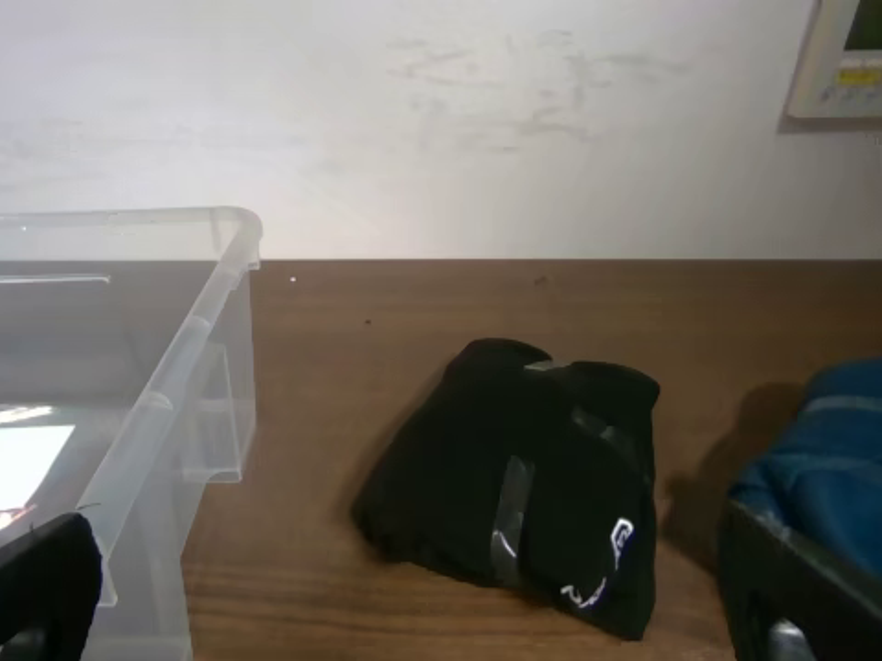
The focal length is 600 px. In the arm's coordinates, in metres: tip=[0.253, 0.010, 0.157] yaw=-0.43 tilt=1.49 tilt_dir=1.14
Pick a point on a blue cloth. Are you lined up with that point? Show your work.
Blue cloth: pixel (860, 478)
Going straight down, the gripper lands: below the picture
Error right in the picture ≈ 0.213 m
Error up in the picture ≈ 0.135 m
Picture right, in the arm's axes = (cos(yaw), sin(yaw)) = (cos(-0.43), sin(-0.43)) = (0.909, -0.417)
Picture up, in the arm's axes = (-sin(yaw), cos(yaw)) = (0.417, 0.909)
Move = error right × picture right + error up × picture up = 0.213 × (0.909, -0.417) + 0.135 × (0.417, 0.909) = (0.250, 0.034) m
Target = tip + move = (0.253, 0.010) + (0.250, 0.034) = (0.503, 0.044) m
Length of the move = √(0.250² + 0.034²) = 0.252 m
Lined up (within 0.02 m)? 0.252 ≥ 0.02, so no
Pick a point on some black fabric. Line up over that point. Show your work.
Black fabric: pixel (535, 412)
Going straight down, the gripper lands: below the picture
Error right in the picture ≈ 0.077 m
Error up in the picture ≈ 0.186 m
Picture right, in the arm's axes = (cos(yaw), sin(yaw)) = (cos(-0.43), sin(-0.43)) = (0.909, -0.417)
Picture up, in the arm's axes = (-sin(yaw), cos(yaw)) = (0.417, 0.909)
Move = error right × picture right + error up × picture up = 0.077 × (0.909, -0.417) + 0.186 × (0.417, 0.909) = (0.148, 0.137) m
Target = tip + move = (0.253, 0.010) + (0.148, 0.137) = (0.401, 0.147) m
Length of the move = √(0.148² + 0.137²) = 0.202 m
Lined up before the move (within 0.02 m)? 0.202 ≥ 0.02, so no
